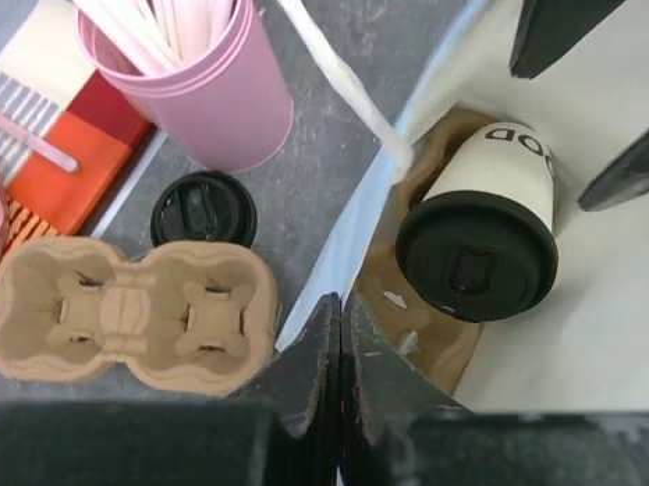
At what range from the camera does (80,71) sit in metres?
0.510

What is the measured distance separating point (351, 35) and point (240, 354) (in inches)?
11.45

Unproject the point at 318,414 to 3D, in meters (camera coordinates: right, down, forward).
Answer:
(-0.001, 0.024, 0.076)

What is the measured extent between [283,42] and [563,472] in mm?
502

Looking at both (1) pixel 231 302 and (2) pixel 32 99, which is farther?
(2) pixel 32 99

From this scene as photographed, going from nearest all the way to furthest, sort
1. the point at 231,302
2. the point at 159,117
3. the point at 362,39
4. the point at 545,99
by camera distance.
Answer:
the point at 545,99 → the point at 159,117 → the point at 231,302 → the point at 362,39

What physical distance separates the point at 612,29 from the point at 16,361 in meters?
0.428

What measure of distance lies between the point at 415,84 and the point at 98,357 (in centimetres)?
32.9

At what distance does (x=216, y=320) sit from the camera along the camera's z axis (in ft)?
1.392

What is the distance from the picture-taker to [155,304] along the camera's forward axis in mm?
398

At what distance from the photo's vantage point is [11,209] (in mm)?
488

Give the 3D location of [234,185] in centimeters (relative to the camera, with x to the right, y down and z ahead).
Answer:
(-7.4, -4.7, 45.5)

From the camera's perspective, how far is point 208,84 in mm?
339

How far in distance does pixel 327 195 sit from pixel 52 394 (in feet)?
0.897

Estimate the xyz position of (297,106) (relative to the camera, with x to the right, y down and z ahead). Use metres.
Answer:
(-0.023, -0.119, 0.474)

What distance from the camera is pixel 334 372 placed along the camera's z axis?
96 mm

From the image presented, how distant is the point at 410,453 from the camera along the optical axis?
1.28 inches

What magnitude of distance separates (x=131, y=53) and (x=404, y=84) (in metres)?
0.221

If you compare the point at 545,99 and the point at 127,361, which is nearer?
the point at 545,99

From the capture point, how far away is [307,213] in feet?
1.475

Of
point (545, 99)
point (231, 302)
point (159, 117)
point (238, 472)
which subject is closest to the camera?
point (238, 472)

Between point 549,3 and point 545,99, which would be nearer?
point 549,3

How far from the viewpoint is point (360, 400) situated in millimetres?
80
